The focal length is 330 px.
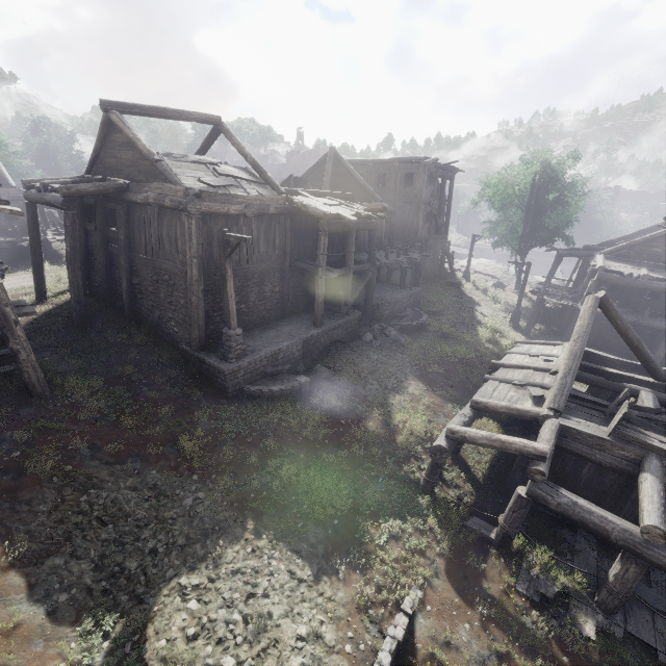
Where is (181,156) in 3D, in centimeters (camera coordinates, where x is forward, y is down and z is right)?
(1294, -685, -588)

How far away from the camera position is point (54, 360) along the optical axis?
37.1 ft

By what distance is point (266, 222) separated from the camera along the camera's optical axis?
14.9m

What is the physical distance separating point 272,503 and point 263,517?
1.53ft

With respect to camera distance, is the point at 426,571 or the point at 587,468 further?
the point at 587,468

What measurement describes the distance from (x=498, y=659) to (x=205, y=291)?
13.4 m

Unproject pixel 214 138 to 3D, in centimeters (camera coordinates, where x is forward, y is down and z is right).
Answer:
(1683, -981, -597)

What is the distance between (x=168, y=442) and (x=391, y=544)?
709cm

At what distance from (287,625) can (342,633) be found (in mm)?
1140

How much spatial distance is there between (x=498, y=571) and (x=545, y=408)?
4.81 m

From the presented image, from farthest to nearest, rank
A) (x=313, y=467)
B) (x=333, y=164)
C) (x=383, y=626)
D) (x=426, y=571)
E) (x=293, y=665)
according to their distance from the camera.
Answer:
(x=333, y=164)
(x=313, y=467)
(x=426, y=571)
(x=383, y=626)
(x=293, y=665)

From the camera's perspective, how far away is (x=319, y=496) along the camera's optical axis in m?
9.25

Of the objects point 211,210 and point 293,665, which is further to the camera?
point 211,210

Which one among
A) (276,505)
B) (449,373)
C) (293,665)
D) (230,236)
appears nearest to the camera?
(293,665)

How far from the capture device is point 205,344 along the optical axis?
13.8 metres

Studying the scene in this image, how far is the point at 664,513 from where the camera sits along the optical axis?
7.14 m

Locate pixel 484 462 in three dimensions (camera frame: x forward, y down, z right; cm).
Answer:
(1199, 467, 545)

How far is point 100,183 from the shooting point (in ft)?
44.0

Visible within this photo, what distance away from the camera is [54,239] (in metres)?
24.3

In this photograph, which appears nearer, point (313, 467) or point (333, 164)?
point (313, 467)

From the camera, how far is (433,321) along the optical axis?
871 inches

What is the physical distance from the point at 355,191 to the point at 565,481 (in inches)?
793

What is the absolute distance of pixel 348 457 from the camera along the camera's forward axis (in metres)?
11.1
